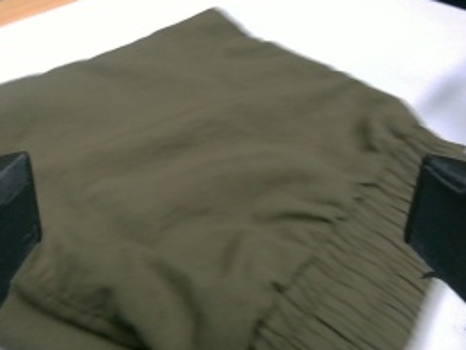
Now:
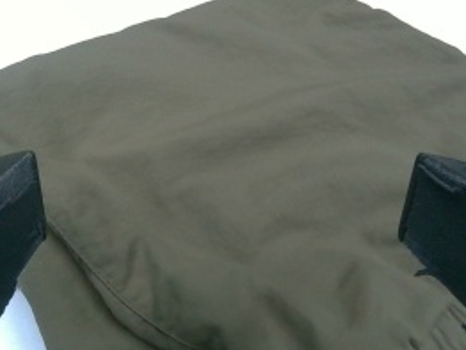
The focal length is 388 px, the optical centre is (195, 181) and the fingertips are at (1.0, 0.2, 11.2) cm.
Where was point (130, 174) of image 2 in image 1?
[49, 184]
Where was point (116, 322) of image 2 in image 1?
[24, 299]
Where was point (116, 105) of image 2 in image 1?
[38, 129]
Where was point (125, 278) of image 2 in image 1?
[33, 259]
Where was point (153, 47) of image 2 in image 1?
[74, 82]
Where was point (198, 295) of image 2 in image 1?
[97, 268]
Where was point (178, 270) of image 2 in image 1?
[83, 252]
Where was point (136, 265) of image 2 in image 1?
[43, 248]
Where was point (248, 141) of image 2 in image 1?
[152, 150]
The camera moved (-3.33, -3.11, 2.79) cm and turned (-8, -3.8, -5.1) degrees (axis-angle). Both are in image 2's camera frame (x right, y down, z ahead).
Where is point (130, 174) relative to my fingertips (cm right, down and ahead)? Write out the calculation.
Same point in image 1: (49, 184)
Lens distortion: small
Corrected for the turn = (49, 184) rotated by (8, 3.8, 5.1) degrees = (79, 118)
Disparity in y = 118 − 174 = -56 px
Pixels from centre = 118 − 181 = -63 px
Depth = (focal length × move down − pixels from centre × move ahead) / disparity = (388 × (-3.11) − (-63) × 2.79) / (-56) = (-1206.68 − (-175.77)) / (-56) = -1030.91 / (-56) = 18.4 cm
Right of the camera = (x − centre x) × depth / focal length = (130 − 195) × 18.4 / 388 = -3.1 cm
Down from the camera = (y − centre y) × depth / focal length = (174 − 181) × 18.4 / 388 = -0.3 cm
From the fingertips = (right, down, depth) − fingertips = (-3.1, -0.3, 18.4) − (1.0, 0.2, 11.2) = (-4.1, -0.5, 7.2) cm
Would closing now pinch that exact spot? no
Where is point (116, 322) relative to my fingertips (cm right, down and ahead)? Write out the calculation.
Same point in image 1: (24, 299)
Lens distortion: small
Corrected for the turn = (24, 299) rotated by (8, 3.8, 5.1) degrees = (51, 226)
Disparity in y = 226 − 322 = -96 px
Pixels from centre = 226 − 181 = 45 px
Depth = (focal length × move down − pixels from centre × move ahead) / disparity = (388 × (-3.11) − 45 × 2.79) / (-96) = (-1206.68 − 125.55) / (-96) = -1332.23 / (-96) = 13.9 cm
Right of the camera = (x − centre x) × depth / focal length = (116 − 195) × 13.9 / 388 = -2.8 cm
Down from the camera = (y − centre y) × depth / focal length = (322 − 181) × 13.9 / 388 = 5.1 cm
From the fingertips = (right, down, depth) − fingertips = (-2.8, 5.1, 13.9) − (1.0, 0.2, 11.2) = (-3.8, 4.9, 2.7) cm
Would closing now pinch that exact spot? no
